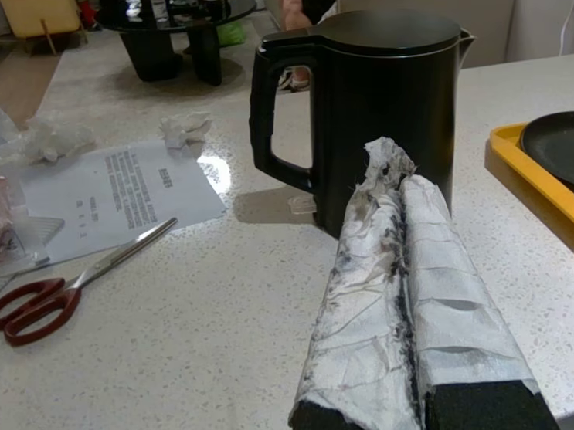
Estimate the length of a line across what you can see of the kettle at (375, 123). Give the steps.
Actual size ≈ 17.8 cm
Edge pixels: (249, 105), (454, 135)
Apparent size = √((454 - 249)² + (135 - 105)²) = 207 px
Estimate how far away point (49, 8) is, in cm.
317.8
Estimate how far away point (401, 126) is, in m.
0.406
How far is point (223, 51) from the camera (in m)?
3.258
